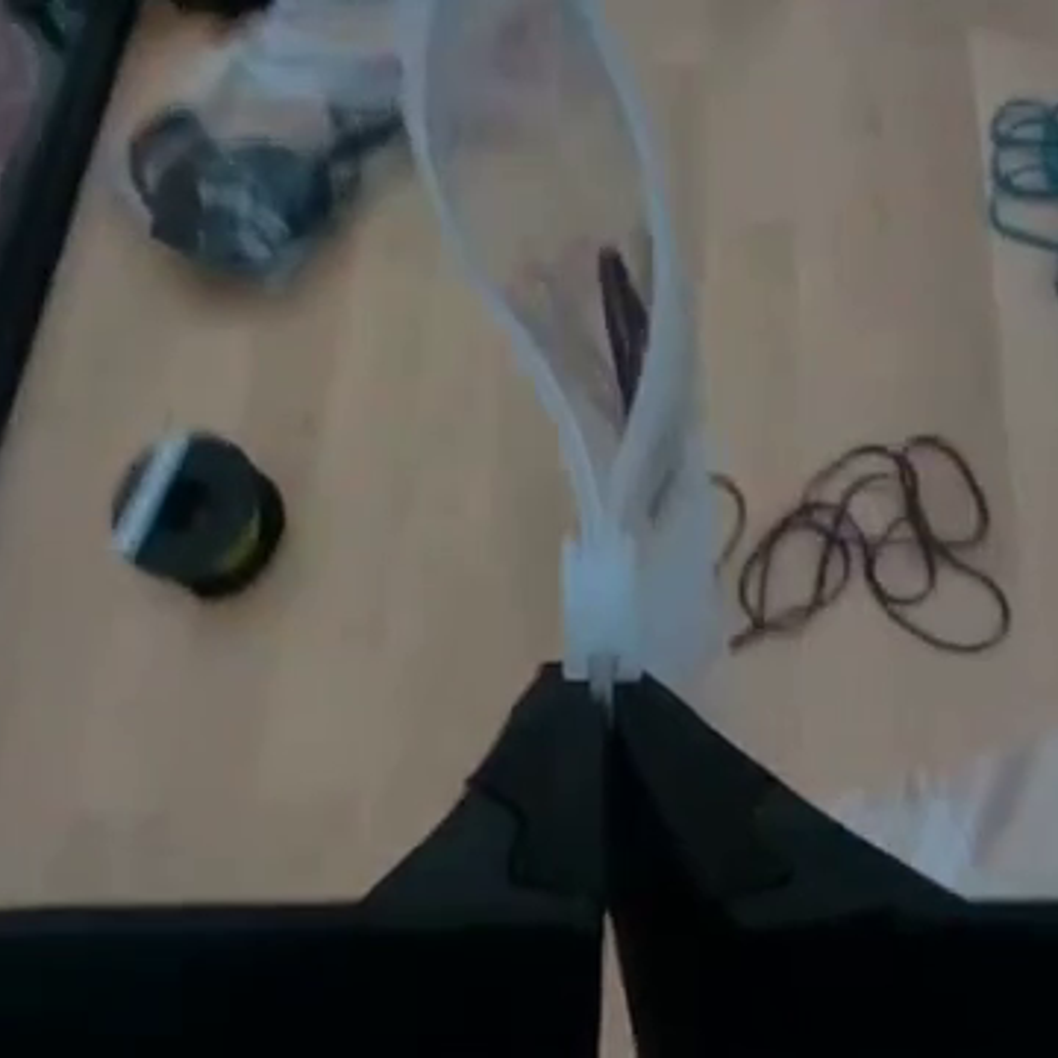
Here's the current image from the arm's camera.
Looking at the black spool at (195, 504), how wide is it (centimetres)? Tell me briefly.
Side to side, the width of the black spool at (195, 504) is about 7.2 cm.
